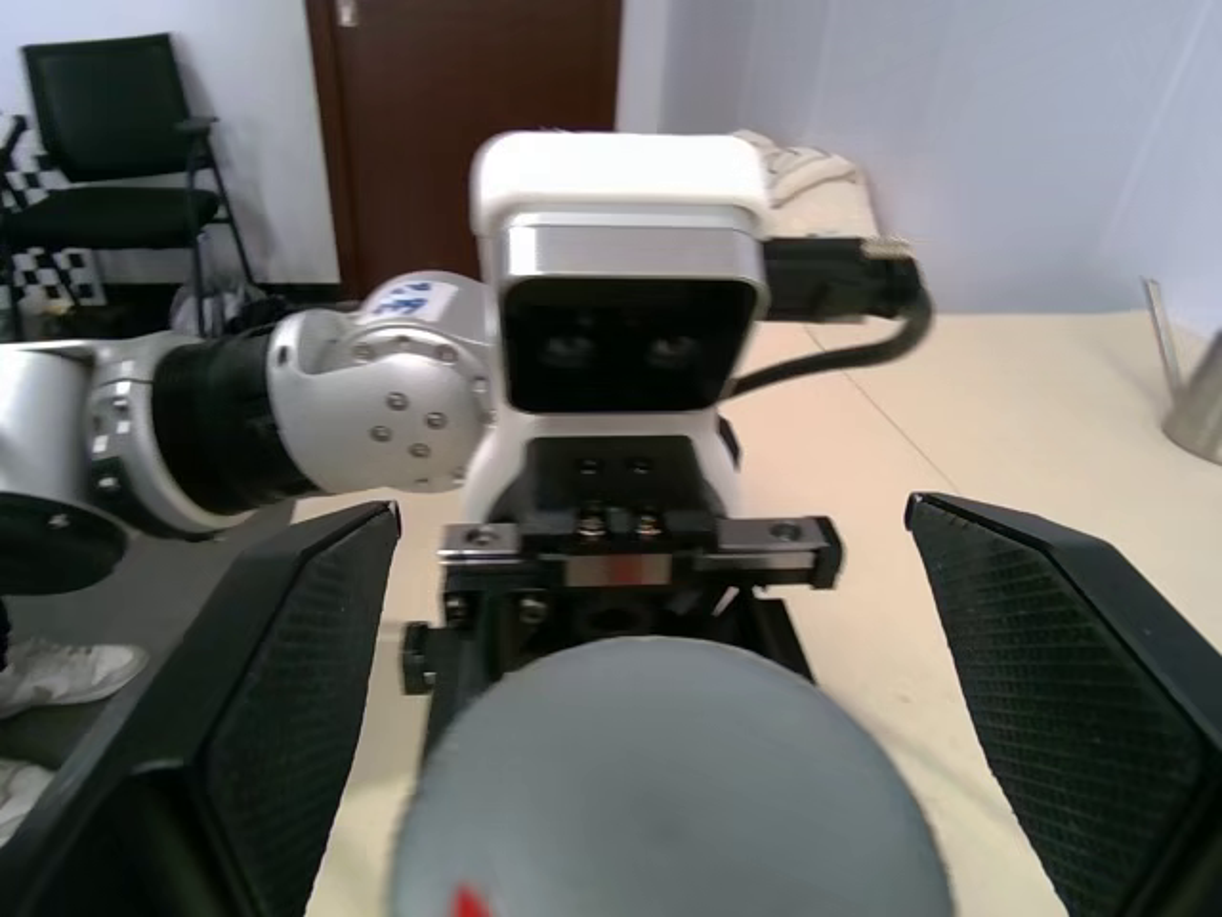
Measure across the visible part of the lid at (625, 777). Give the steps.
Real size ~ 4.8 cm
Edges: (422, 777), (900, 777)
Size in pixels = 900 - 422 = 478 px
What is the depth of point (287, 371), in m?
0.208
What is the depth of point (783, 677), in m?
0.079
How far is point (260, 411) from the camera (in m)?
0.212
